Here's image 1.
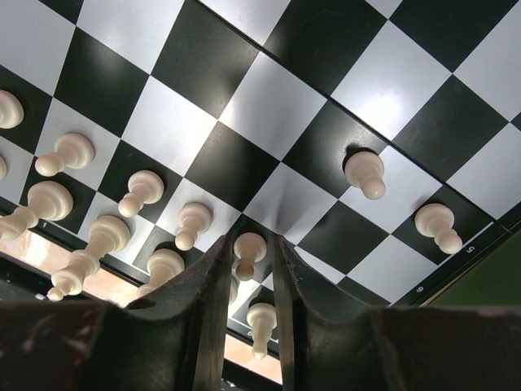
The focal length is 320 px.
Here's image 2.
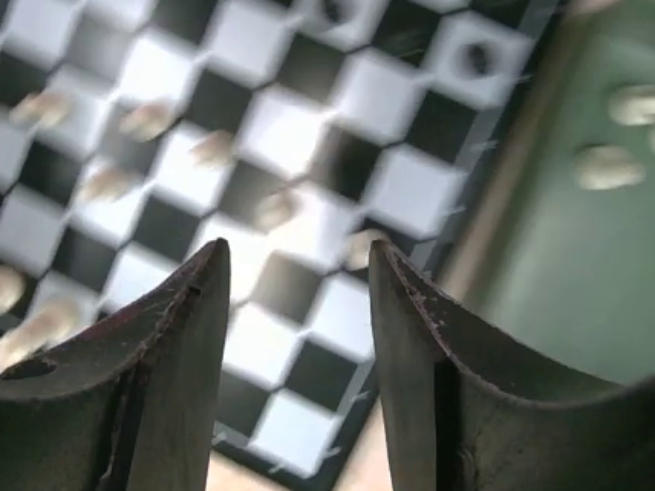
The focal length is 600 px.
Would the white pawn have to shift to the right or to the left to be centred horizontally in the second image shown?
Left.
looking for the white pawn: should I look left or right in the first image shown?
Right.
